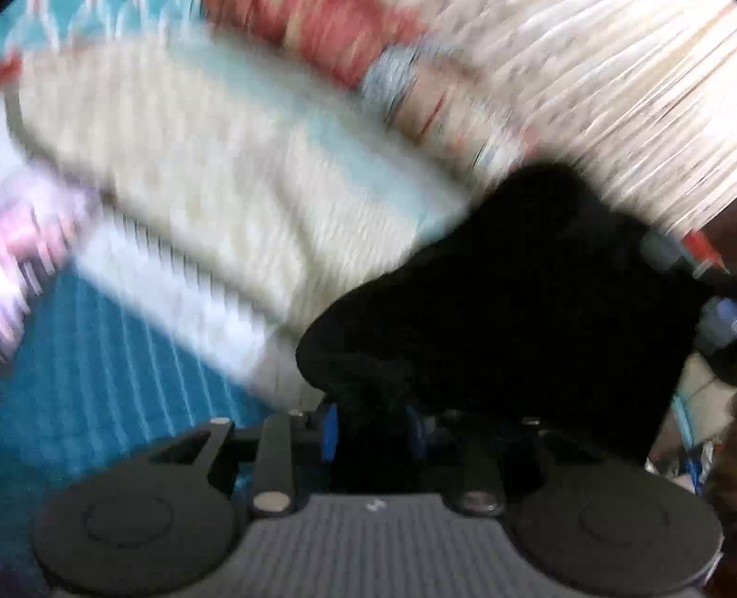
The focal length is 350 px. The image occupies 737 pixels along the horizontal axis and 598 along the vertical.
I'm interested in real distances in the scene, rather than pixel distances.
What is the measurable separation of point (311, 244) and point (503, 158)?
0.543 meters

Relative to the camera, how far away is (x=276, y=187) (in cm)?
27.9

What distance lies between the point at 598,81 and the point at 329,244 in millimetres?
1360

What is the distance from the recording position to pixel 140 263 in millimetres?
167

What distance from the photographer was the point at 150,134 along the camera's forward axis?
22.7 cm

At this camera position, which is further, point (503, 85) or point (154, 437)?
point (503, 85)

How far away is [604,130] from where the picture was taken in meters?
1.042

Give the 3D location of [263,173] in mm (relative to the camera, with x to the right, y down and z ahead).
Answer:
(-91, -110, 283)

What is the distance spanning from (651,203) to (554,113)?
25.15 inches

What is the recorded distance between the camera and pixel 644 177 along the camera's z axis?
1101 millimetres

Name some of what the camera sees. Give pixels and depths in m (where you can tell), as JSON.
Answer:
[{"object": "blue knit blanket", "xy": [98, 368], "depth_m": 0.120}, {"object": "black pants", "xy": [523, 293]}, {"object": "curtain", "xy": [626, 100], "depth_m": 0.926}]

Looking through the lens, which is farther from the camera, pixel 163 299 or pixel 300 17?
pixel 300 17

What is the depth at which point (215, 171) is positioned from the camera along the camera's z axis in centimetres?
24.9

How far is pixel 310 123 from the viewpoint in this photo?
42.3 cm

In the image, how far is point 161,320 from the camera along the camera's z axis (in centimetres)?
15.6

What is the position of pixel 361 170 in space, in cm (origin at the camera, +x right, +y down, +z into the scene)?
(-1.0, -16.7, 43.6)

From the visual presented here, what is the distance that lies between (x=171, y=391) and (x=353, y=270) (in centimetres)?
17.4

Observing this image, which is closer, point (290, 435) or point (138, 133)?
point (290, 435)
